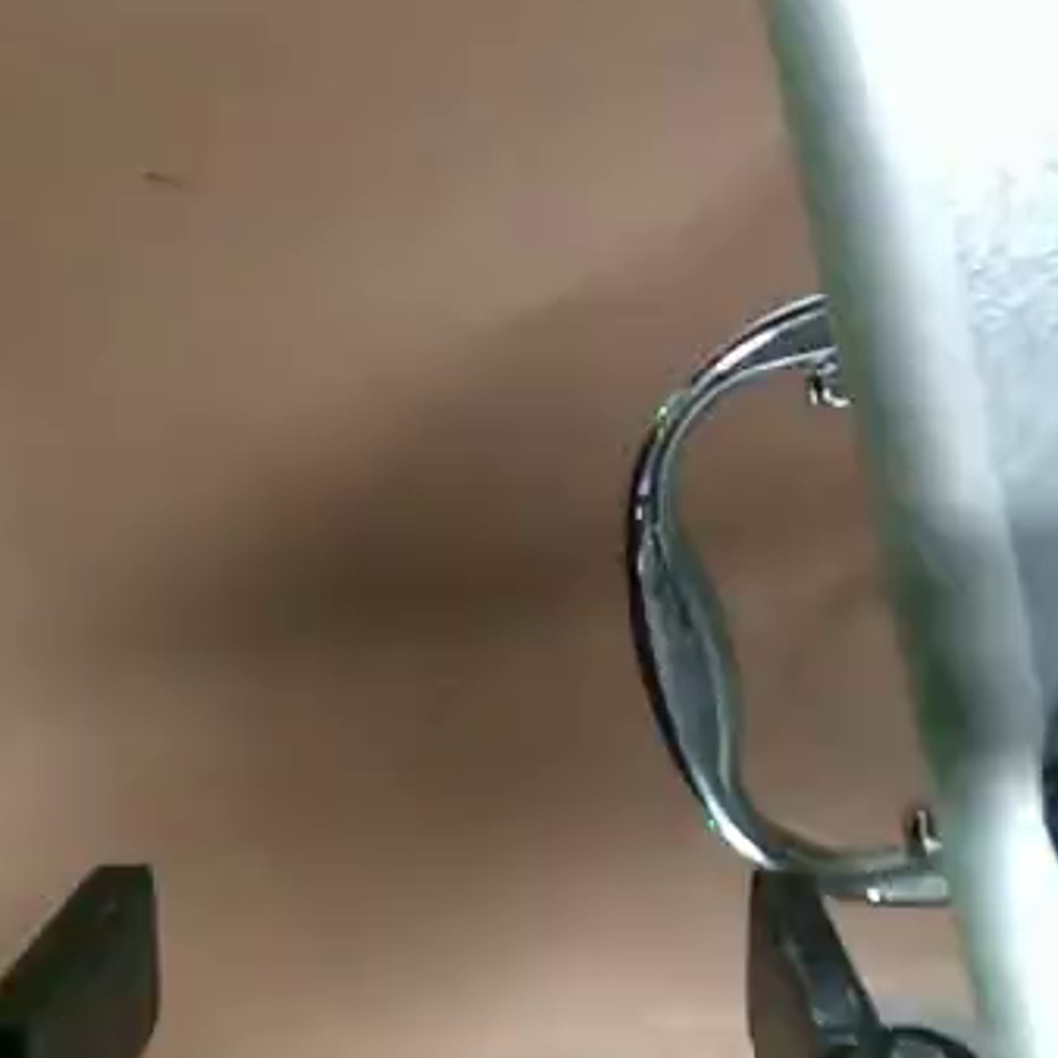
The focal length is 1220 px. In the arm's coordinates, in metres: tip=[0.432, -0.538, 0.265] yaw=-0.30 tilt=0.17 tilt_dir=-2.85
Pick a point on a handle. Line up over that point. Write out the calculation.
Handle: at (743, 824)
Spot straight below the gripper: (620, 491)
Offset right in the image: about 0.039 m
Offset up in the image: about -0.028 m
Image right, in the arm's axes = (cos(yaw), sin(yaw)) = (cos(-0.30), sin(-0.30)) = (0.955, -0.296)
Image up, in the arm's axes = (-sin(yaw), cos(yaw)) = (0.296, 0.955)
Move = offset right * image right + offset up * image up = 0.039 * (0.955, -0.296) + (-0.028) * (0.296, 0.955) = (0.029, -0.038) m
New position = tip + move = (0.432, -0.538) + (0.029, -0.038) = (0.461, -0.576) m
Distance to move = sqrt(0.029^2 + (-0.038)^2) = 0.048 m
Lined up already (within 0.02 m)? 0.048 >= 0.02, so no
